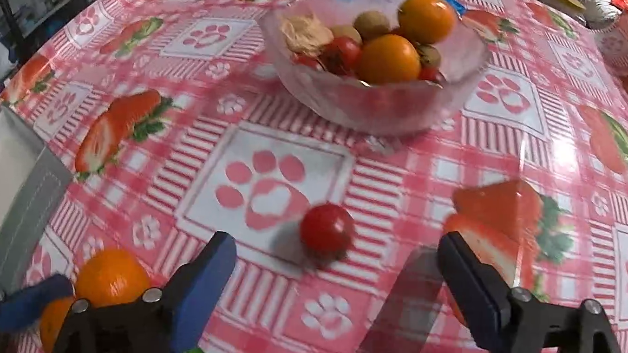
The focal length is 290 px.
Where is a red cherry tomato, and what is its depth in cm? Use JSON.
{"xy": [326, 228], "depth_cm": 10.5}
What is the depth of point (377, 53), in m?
0.146
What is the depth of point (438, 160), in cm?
14.7
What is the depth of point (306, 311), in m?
0.103
